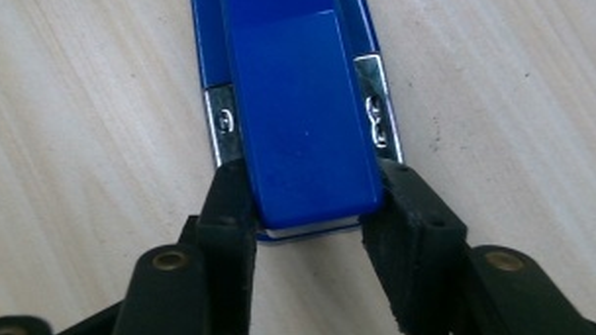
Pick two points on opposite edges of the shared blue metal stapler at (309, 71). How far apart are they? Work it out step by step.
Actual size ≈ 5.3 cm
Edges: (204, 91), (381, 59)
Size in the image = √((381 − 204)² + (91 − 59)²) = 180 px
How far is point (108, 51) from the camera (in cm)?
14.8
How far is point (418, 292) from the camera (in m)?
0.073
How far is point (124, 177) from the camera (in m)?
0.145
